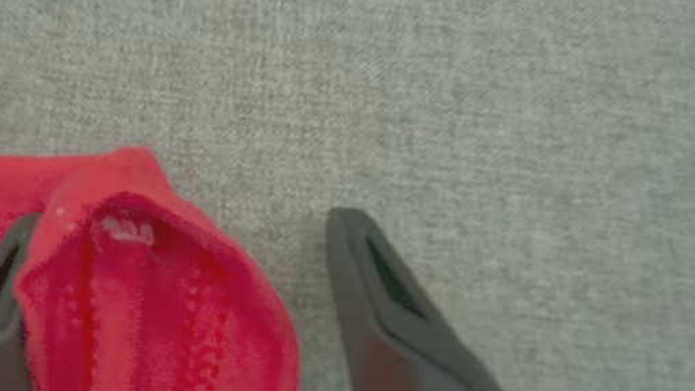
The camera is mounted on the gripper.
- what depth is the surface at x=122, y=122 at
Use m. Number only.
= 0.103
- Given the surface at x=481, y=16 and the surface at x=128, y=311, return the one closer to the camera.
= surface at x=128, y=311
- Based on this photo, what's the distance between the surface at x=122, y=122 and the surface at x=326, y=340? Use m. Number only.
= 0.046
